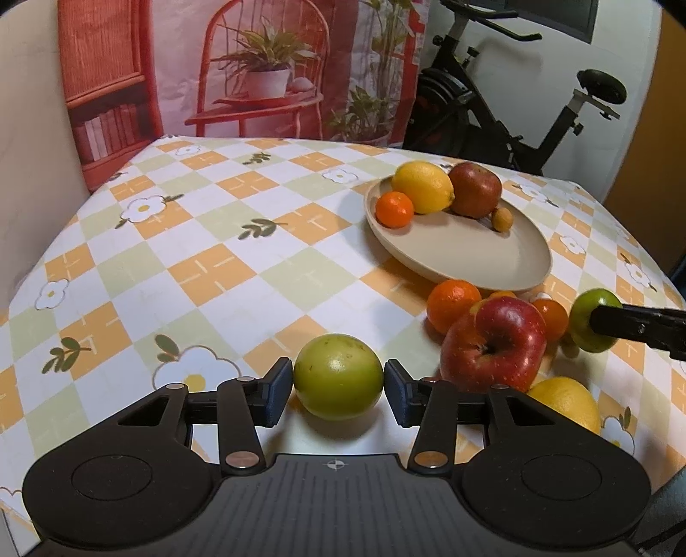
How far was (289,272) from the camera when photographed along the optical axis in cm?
25.2

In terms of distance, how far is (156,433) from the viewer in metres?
0.06

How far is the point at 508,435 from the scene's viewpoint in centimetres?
6.4

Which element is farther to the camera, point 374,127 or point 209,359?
point 374,127

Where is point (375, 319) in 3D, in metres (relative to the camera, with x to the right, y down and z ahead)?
(0.028, 0.021, 0.227)

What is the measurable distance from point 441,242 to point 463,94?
1178 mm

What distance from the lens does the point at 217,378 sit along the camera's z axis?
181 mm

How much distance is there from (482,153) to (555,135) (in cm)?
34.9

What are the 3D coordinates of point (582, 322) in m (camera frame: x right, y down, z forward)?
(0.163, 0.022, 0.166)

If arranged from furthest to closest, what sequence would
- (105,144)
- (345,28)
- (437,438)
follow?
1. (345,28)
2. (105,144)
3. (437,438)

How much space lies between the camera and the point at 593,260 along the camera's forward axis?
32.0cm

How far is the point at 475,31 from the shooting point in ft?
3.51

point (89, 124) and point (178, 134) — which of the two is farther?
point (178, 134)

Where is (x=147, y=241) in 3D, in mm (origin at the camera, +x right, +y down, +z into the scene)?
(-179, -45, 264)

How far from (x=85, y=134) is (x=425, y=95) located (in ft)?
4.23

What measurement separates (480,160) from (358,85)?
0.63 meters

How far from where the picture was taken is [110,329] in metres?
0.19

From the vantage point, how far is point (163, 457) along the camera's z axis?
0.181 ft

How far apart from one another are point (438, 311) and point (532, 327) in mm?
69

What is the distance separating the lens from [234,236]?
0.28m

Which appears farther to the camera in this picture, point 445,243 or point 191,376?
point 445,243

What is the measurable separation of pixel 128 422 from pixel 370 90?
1.22m

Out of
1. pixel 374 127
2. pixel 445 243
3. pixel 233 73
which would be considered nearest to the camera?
pixel 445 243
